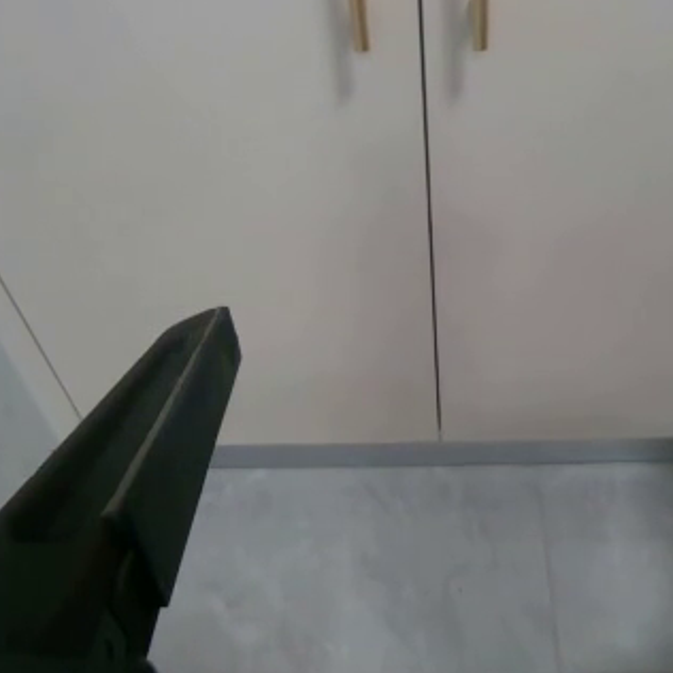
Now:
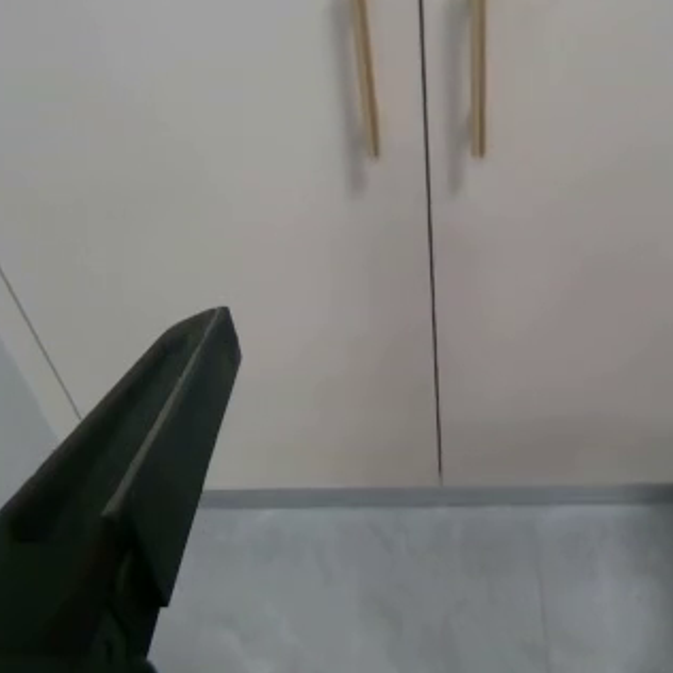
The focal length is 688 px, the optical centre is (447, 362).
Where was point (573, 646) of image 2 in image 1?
[582, 610]
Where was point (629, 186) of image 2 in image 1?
[646, 93]
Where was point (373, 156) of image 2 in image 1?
[362, 53]
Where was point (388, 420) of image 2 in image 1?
[383, 367]
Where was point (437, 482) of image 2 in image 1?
[437, 436]
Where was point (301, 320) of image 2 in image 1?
[287, 252]
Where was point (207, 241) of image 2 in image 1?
[183, 159]
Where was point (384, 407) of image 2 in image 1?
[379, 353]
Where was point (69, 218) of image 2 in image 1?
[30, 132]
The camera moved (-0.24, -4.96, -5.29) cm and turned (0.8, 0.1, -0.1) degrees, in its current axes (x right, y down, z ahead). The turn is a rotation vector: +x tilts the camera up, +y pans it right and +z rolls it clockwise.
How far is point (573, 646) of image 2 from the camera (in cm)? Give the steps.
Same point in image 1: (582, 610)
Lens distortion: small
Without the rotation = (582, 610) rotated by (-0.8, -0.1, 0.1) degrees = (581, 621)
Parallax in y = 621 - 646 = -25 px
Pixels from centre = 621 - 362 = 259 px
Depth = (focal length * move down - pixels from centre * move ahead) / parallax = (688 * (-4.96) - 259 * (-5.29)) / (-25) = (-3412.48 - (-1370.11)) / (-25) = -2042.37 / (-25) = 81.7 cm
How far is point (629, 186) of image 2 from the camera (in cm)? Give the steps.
Same point in image 1: (646, 93)
Lens distortion: small
Without the rotation = (646, 93) rotated by (-0.8, -0.1, 0.1) degrees = (644, 104)
Parallax in y = 104 - 186 = -82 px
Pixels from centre = 104 - 362 = -258 px
Depth = (focal length * move down - pixels from centre * move ahead) / parallax = (688 * (-4.96) - (-258) * (-5.29)) / (-82) = (-3412.48 - 1364.82) / (-82) = -4777.3 / (-82) = 58.3 cm
